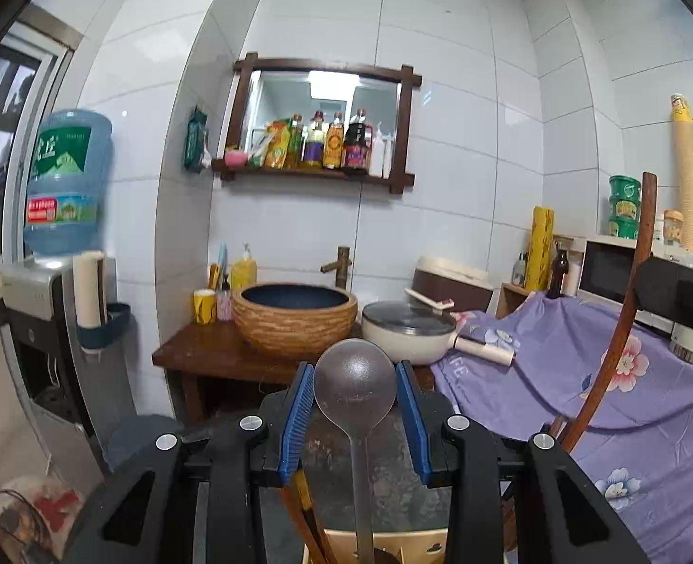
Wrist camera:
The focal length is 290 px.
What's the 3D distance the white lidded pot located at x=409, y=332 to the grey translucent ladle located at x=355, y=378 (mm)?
They're about 635 mm apart.
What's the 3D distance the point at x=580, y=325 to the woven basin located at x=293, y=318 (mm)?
They're about 891 mm apart.
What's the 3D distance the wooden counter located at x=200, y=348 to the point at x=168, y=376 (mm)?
They're about 165 mm apart.
